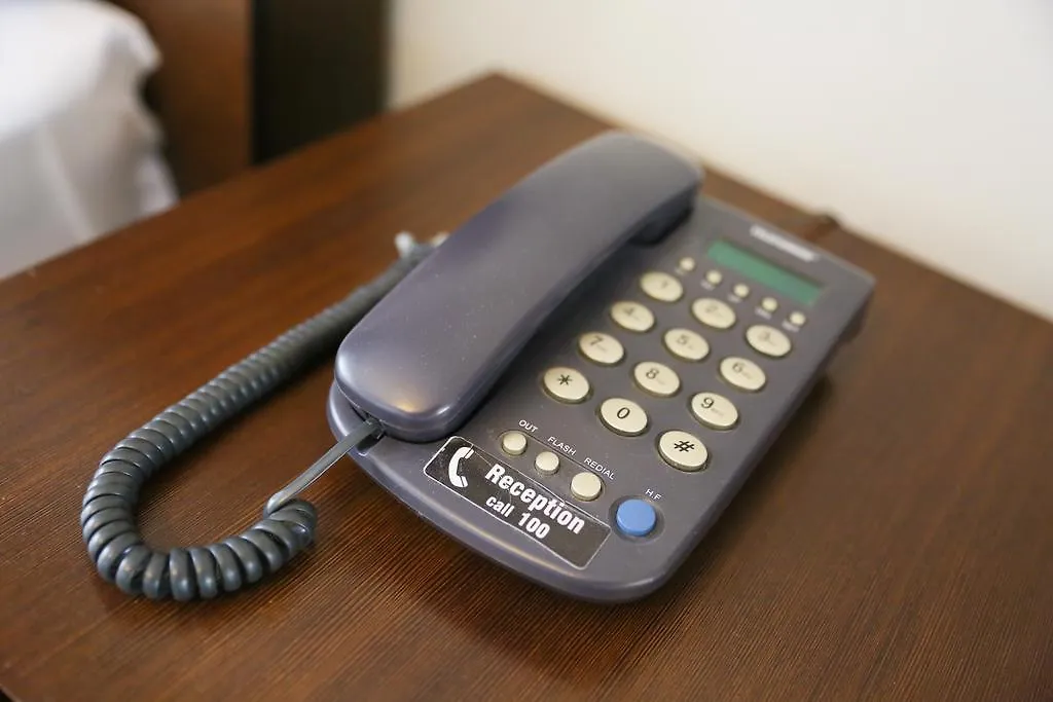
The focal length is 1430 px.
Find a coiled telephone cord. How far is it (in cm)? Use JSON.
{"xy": [197, 425], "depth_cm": 52.2}
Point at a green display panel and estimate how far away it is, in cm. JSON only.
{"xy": [764, 271], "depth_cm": 59.5}
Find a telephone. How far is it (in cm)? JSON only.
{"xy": [536, 384], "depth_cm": 52.9}
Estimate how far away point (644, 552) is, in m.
0.481
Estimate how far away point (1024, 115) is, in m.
0.657
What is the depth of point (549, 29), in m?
0.798
